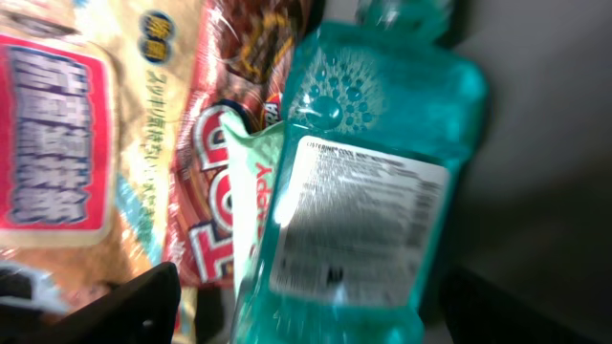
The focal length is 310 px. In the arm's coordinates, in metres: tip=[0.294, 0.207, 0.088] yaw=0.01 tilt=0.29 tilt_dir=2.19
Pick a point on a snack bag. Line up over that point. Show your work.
Snack bag: at (251, 30)
Spot straight below the gripper: (327, 212)
Gap right in the image ≈ -0.030 m
Gap up in the image ≈ 0.082 m
Image right, in the arm's axes = (cos(yaw), sin(yaw)) = (cos(0.01), sin(0.01)) = (1.000, 0.010)
Image up, in the arm's axes = (-sin(yaw), cos(yaw)) = (-0.010, 1.000)
Move = gap right × image right + gap up × image up = -0.030 × (1.000, 0.010) + 0.082 × (-0.010, 1.000) = (-0.031, 0.082) m
Target = tip + move = (0.294, 0.207) + (-0.031, 0.082) = (0.263, 0.289) m
Length of the move = √((-0.031)² + 0.082²) = 0.088 m
Lined up before the move (within 0.02 m)? 0.088 ≥ 0.02, so no
